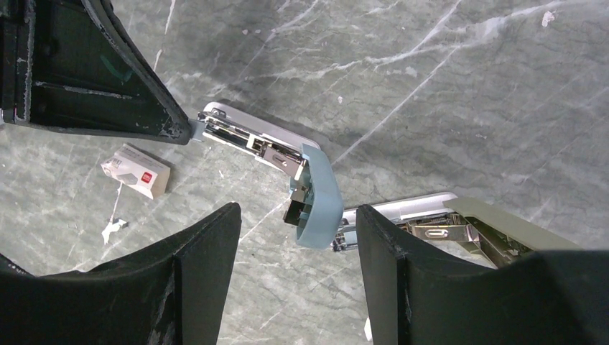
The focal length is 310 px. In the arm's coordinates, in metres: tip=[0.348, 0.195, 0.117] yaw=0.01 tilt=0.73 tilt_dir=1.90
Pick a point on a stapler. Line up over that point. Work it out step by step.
Stapler: pixel (438, 217)
Spot straight below the gripper: (300, 207)
Error right in the image ~ 0.073 m
Error up in the image ~ -0.024 m
Image right, in the arm's axes = (cos(yaw), sin(yaw)) = (cos(0.01), sin(0.01)) = (1.000, 0.010)
Image up, in the arm's axes = (-sin(yaw), cos(yaw)) = (-0.010, 1.000)
Move = error right * image right + error up * image up = 0.073 * (1.000, 0.010) + (-0.024) * (-0.010, 1.000) = (0.073, -0.023) m
Target = tip + move = (0.348, 0.195) + (0.073, -0.023) = (0.421, 0.172) m
Distance to move = sqrt(0.073**2 + (-0.023)**2) = 0.077 m
Lined up already (within 0.02 m)? 0.077 >= 0.02, so no
